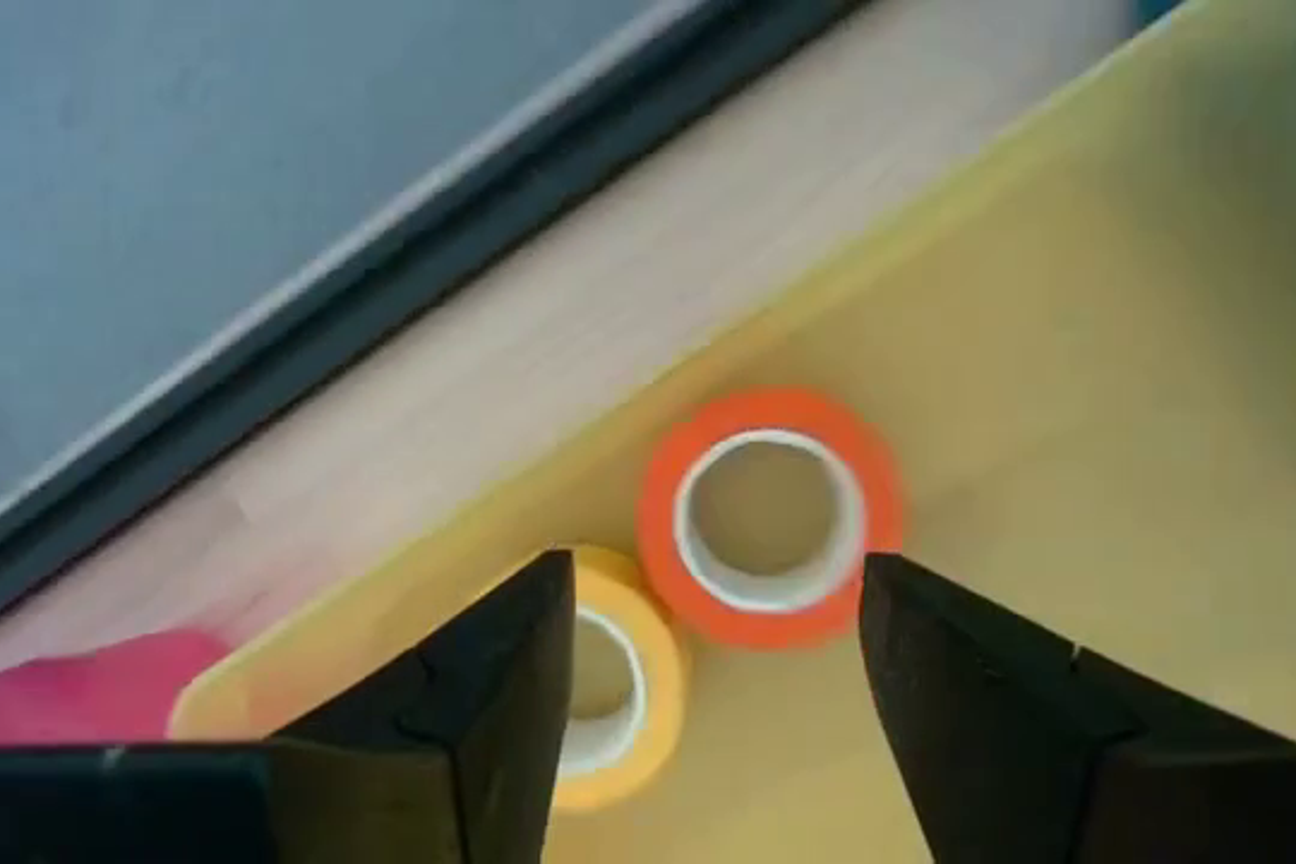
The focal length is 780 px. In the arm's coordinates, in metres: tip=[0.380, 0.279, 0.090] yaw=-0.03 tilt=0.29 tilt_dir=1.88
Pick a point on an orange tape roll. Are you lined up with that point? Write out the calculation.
Orange tape roll: at (781, 610)
Where the gripper would land: (715, 487)
Error right in the image ≈ 0.015 m
Error up in the image ≈ -0.025 m
Image right, in the arm's axes = (cos(yaw), sin(yaw)) = (cos(-0.03), sin(-0.03)) = (1.000, -0.030)
Image up, in the arm's axes = (-sin(yaw), cos(yaw)) = (0.030, 1.000)
Move = error right · image right + error up · image up = 0.015 · (1.000, -0.030) + (-0.025) · (0.030, 1.000) = (0.014, -0.025) m
Target = tip + move = (0.380, 0.279) + (0.014, -0.025) = (0.394, 0.254) m
Distance to move = √(0.014² + (-0.025)²) = 0.029 m
Lined up (within 0.02 m)? 0.029 ≥ 0.02, so no
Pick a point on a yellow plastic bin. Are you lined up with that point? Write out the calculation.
Yellow plastic bin: at (1105, 327)
Where the gripper would land: (715, 487)
Error right in the image ≈ 0.091 m
Error up in the image ≈ 0.040 m
Image right, in the arm's axes = (cos(yaw), sin(yaw)) = (cos(-0.03), sin(-0.03)) = (1.000, -0.030)
Image up, in the arm's axes = (-sin(yaw), cos(yaw)) = (0.030, 1.000)
Move = error right · image right + error up · image up = 0.091 · (1.000, -0.030) + 0.040 · (0.030, 1.000) = (0.092, 0.037) m
Target = tip + move = (0.380, 0.279) + (0.092, 0.037) = (0.472, 0.316) m
Distance to move = √(0.092² + 0.037²) = 0.099 m
Lined up (within 0.02 m)? 0.099 ≥ 0.02, so no
